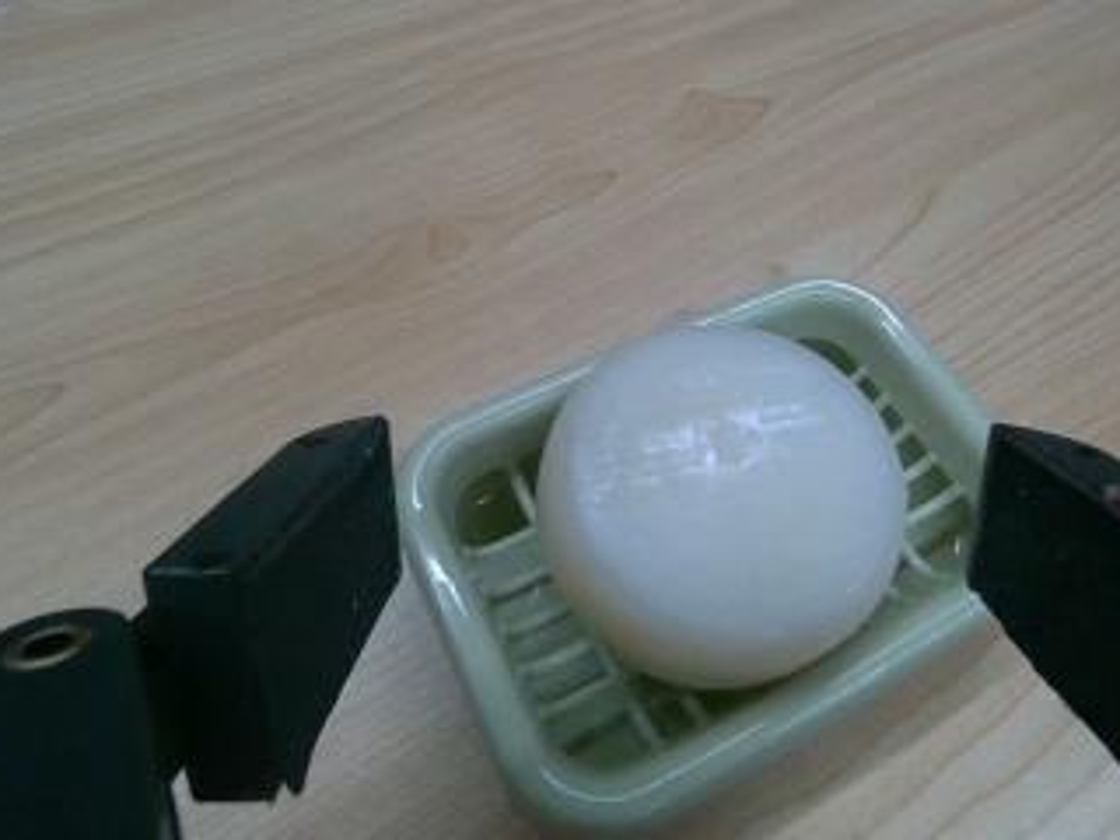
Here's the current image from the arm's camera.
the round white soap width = 0.064 m.
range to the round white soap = 0.127 m.
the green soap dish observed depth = 0.132 m.
